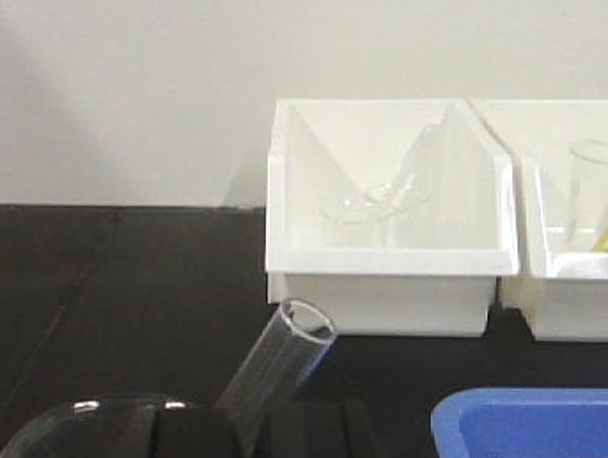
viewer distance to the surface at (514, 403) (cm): 43.9
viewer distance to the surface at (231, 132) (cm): 79.8
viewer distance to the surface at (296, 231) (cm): 57.1
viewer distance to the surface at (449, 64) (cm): 77.6
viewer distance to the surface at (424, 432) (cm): 46.9
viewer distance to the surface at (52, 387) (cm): 50.6
